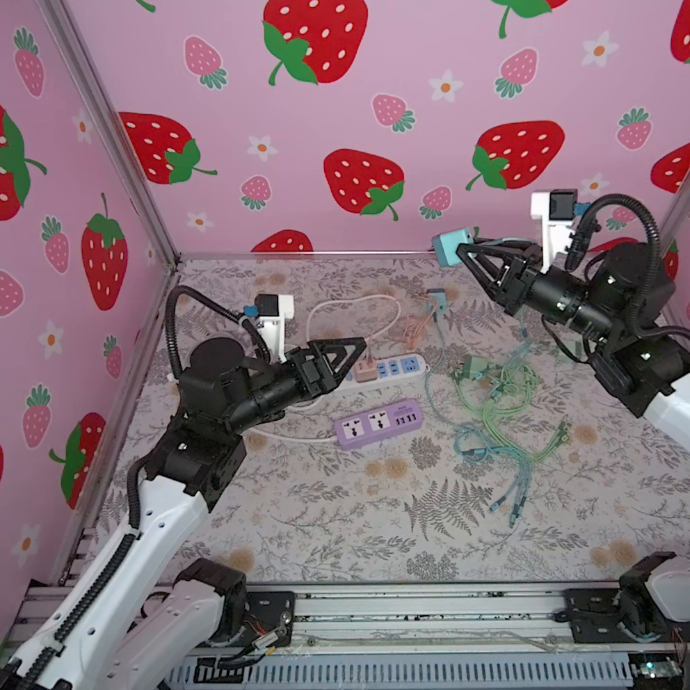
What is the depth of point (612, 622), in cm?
74.2
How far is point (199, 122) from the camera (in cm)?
100.0
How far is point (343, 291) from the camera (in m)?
1.172
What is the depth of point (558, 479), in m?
0.892
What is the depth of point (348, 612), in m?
0.771
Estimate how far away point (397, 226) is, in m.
1.219
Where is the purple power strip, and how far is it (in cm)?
(370, 427), 92.6 cm
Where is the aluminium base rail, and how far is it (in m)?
(340, 638), 0.741 m
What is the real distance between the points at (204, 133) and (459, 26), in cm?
53.5
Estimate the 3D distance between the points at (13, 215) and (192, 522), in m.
0.560
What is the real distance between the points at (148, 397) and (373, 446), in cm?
45.9
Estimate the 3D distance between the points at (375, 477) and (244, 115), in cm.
73.5
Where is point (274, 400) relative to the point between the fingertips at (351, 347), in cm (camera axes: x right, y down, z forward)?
-8.7, 5.7, -8.7
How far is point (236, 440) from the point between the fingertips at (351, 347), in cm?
20.4
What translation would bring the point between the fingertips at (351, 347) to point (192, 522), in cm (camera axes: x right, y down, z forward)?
-14.9, 16.2, -18.6
